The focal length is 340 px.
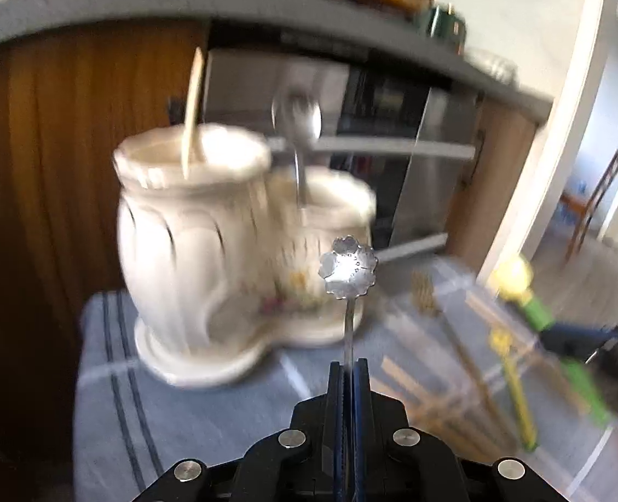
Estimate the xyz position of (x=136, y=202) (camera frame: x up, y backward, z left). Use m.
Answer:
(0.025, -0.145, 0.083)

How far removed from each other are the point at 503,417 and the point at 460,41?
1.20m

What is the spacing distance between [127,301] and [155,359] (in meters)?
0.10

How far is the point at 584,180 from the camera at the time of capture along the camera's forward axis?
8.039ft

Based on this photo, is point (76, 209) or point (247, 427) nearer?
point (247, 427)

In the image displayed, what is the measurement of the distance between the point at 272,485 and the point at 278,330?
0.18m

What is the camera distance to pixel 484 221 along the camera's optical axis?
0.94 meters

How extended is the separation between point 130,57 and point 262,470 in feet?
1.16

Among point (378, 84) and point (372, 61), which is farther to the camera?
point (372, 61)

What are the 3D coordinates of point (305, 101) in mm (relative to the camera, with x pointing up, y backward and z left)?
(116, -245, 5)

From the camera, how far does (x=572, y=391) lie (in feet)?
0.76

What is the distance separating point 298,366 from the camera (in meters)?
0.24

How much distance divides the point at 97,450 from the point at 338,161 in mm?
460

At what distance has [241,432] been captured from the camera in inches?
7.36

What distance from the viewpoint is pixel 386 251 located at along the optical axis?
2.015ft

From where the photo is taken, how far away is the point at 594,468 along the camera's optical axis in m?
0.16

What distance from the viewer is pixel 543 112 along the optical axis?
2.543ft

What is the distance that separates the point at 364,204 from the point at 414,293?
0.15 metres

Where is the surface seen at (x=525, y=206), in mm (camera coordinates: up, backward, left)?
(168, -945, -706)

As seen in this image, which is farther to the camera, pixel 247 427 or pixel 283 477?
pixel 247 427

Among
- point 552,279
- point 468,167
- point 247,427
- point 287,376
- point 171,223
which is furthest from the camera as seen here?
point 552,279

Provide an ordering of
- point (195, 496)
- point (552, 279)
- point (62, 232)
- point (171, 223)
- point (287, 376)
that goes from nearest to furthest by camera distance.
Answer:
point (195, 496) → point (171, 223) → point (287, 376) → point (62, 232) → point (552, 279)

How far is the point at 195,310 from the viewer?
0.539 feet
